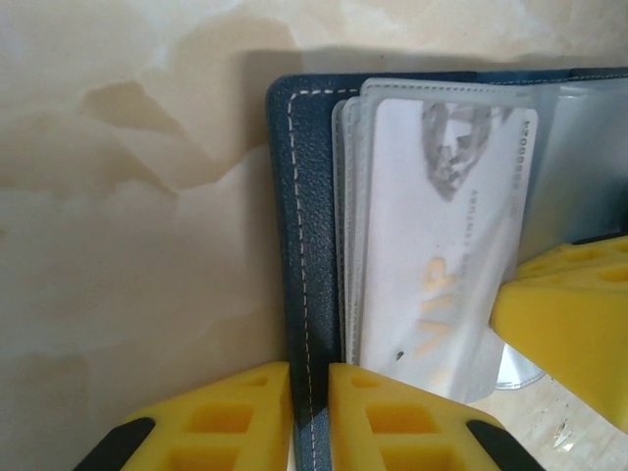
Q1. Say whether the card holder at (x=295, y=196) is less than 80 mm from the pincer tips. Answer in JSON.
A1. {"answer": true}

